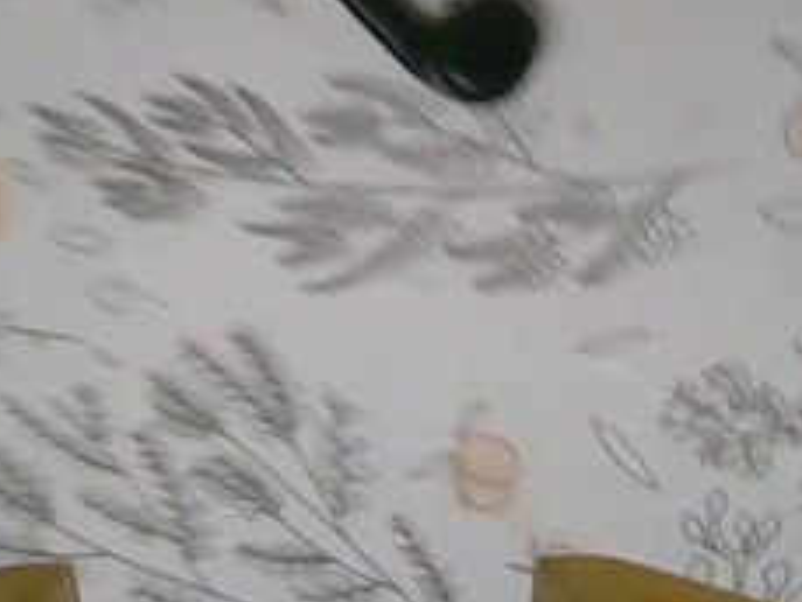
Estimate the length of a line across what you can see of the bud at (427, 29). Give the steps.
Real size ≈ 2.6 cm
Endpoints: (358, 22), (539, 41)
Size in the image = √((539 - 358)² + (41 - 22)²) = 182 px
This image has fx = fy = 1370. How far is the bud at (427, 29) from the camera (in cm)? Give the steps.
Distance from the camera = focal length × real size / size in the image = 1370 × 2.6 / 182 = 19.6 cm
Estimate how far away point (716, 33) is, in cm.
19.0
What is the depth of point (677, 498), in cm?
20.8
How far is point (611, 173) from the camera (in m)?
0.200
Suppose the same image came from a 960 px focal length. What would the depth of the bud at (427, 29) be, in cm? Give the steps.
Distance from the camera = focal length × real size / size in the image = 960 × 2.6 / 182 = 13.7 cm
